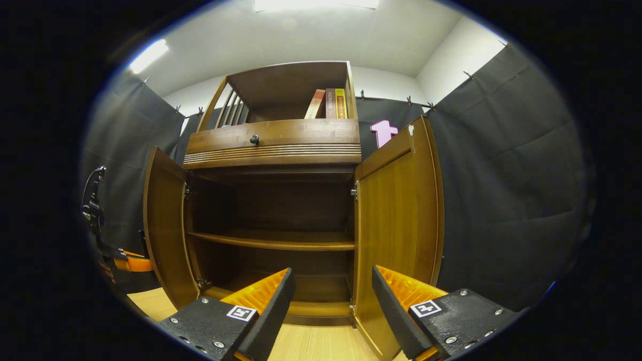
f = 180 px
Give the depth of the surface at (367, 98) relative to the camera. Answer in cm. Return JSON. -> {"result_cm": 113}
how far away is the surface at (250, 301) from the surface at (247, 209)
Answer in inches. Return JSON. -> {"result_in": 31}
